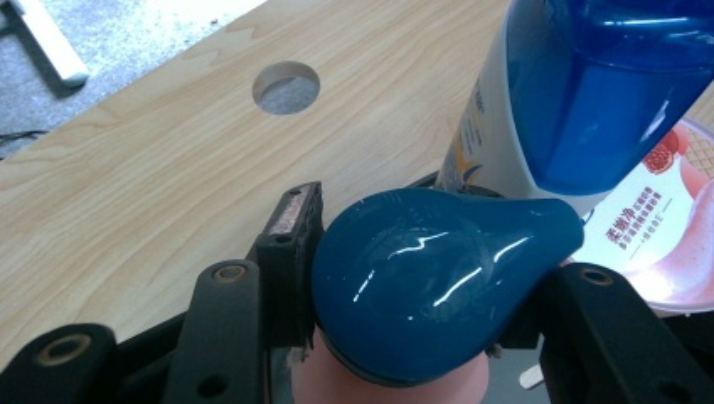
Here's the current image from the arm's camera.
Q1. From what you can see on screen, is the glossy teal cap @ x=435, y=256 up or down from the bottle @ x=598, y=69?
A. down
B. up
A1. A

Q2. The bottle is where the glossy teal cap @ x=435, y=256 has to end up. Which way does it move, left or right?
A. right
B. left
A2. A

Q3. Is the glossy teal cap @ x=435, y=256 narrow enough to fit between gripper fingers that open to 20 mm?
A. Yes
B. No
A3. B

